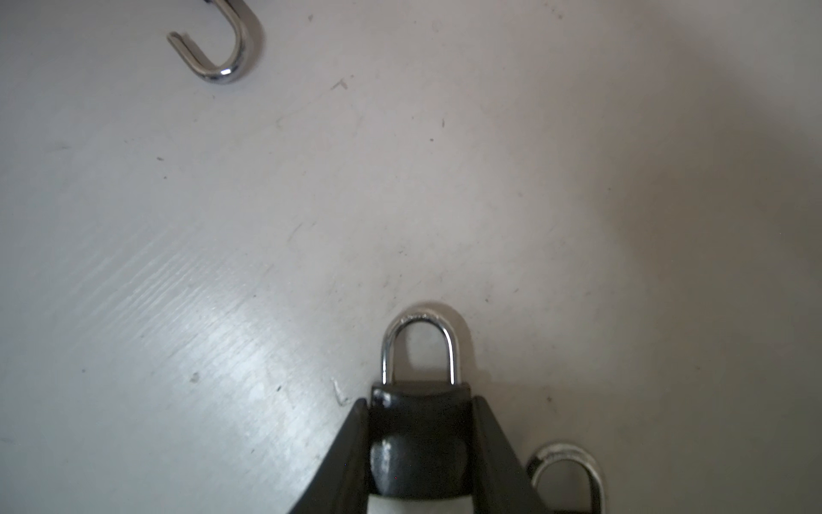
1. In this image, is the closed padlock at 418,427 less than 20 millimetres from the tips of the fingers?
yes
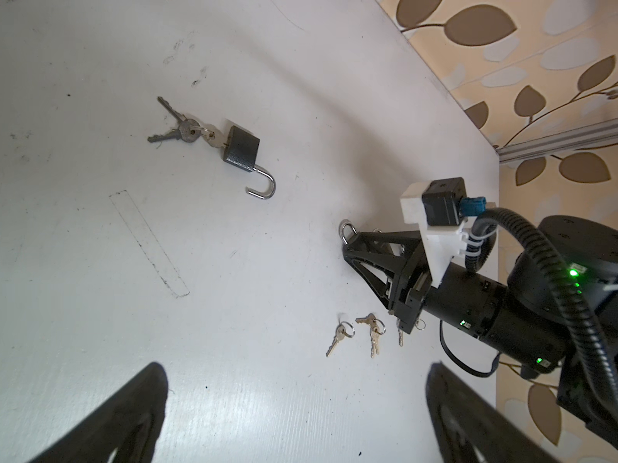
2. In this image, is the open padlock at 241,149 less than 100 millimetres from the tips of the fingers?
no
